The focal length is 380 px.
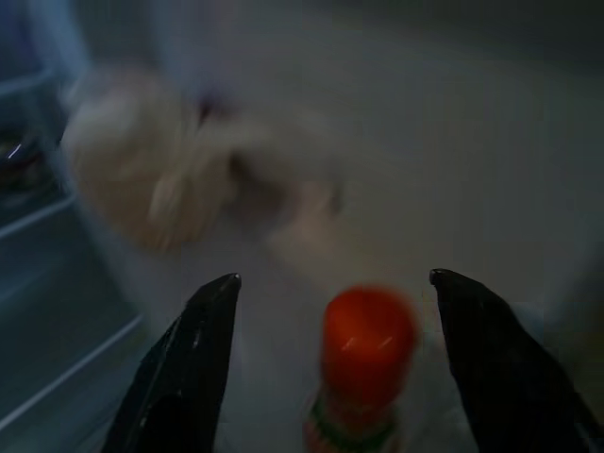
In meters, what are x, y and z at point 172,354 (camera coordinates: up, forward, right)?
(-0.025, 0.073, -0.025)

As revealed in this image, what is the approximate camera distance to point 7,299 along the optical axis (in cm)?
79.1

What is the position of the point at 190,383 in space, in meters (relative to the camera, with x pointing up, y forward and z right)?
(-0.030, 0.070, -0.021)

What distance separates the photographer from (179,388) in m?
0.068

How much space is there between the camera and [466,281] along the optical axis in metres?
0.096

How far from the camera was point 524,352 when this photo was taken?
7.4 centimetres

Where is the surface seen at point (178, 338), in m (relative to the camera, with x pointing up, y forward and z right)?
(-0.023, 0.077, -0.025)

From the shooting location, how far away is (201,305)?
8.6 centimetres

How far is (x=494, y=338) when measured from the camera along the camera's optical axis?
0.258ft

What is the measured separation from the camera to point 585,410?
0.213 ft

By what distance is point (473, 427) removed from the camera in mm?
81

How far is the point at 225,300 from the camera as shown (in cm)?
9.3
